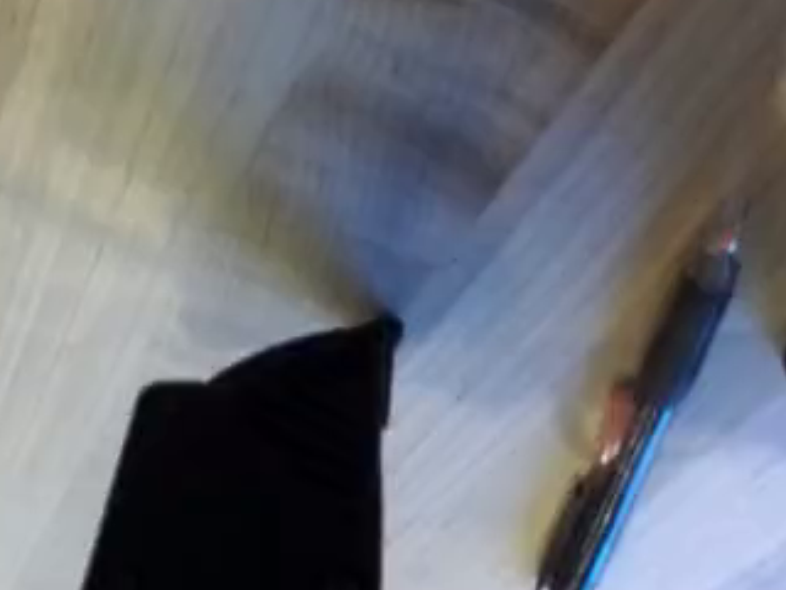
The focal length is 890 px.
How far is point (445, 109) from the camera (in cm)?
17.0
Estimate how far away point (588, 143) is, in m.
0.174
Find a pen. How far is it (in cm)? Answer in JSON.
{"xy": [647, 397], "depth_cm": 20.7}
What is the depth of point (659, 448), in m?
0.227
